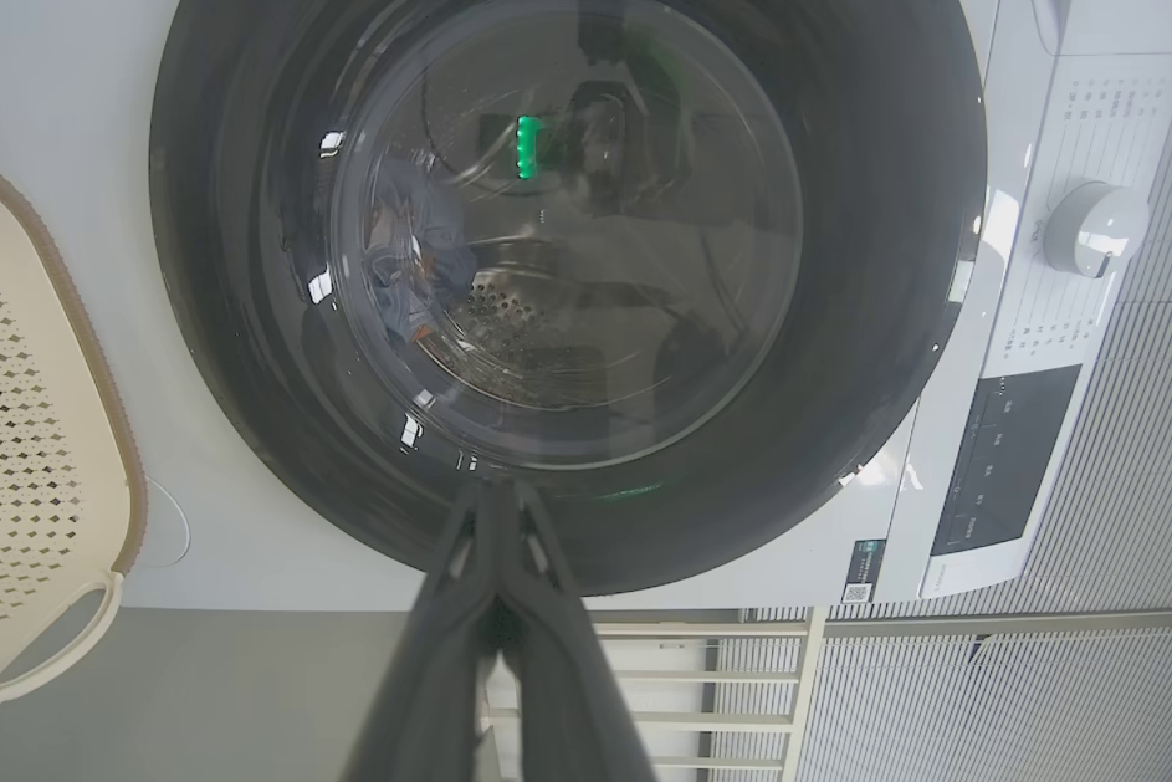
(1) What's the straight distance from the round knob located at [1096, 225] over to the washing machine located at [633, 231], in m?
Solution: roughly 0.279 metres
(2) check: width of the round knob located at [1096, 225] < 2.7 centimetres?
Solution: no
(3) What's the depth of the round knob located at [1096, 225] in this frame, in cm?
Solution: That's 35.0 centimetres.
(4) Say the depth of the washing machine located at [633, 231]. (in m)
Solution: About 0.374 metres from the camera.
